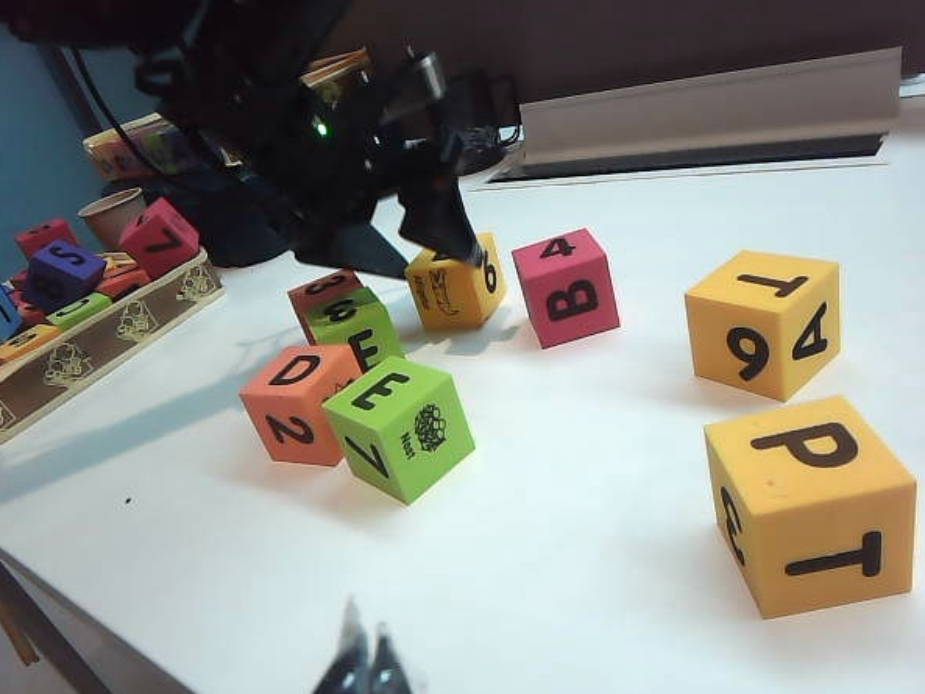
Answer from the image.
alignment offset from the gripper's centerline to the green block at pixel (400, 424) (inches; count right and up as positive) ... (-0.5, -4.7)
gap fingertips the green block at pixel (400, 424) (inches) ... 9.8
